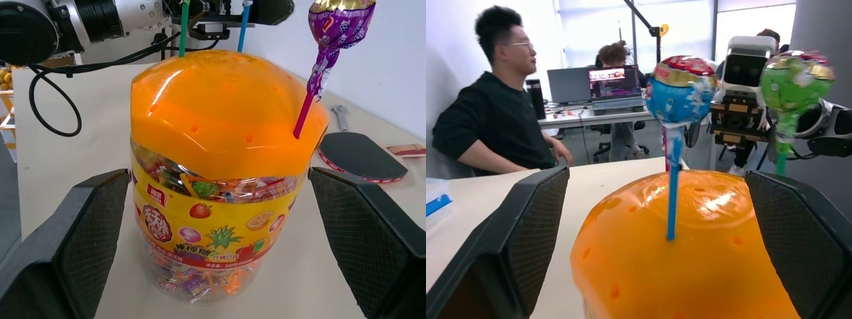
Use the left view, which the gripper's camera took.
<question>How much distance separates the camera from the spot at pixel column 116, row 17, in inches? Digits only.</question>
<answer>11.3</answer>
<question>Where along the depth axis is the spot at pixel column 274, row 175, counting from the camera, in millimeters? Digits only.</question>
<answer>134</answer>
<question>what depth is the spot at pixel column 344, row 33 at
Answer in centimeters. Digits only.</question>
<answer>9.7</answer>
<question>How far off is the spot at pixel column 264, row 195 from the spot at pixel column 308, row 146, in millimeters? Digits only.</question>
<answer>34</answer>
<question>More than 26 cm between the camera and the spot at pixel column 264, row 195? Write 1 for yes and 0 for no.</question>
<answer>0</answer>
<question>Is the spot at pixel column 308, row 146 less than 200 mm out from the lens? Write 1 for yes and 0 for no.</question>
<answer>1</answer>
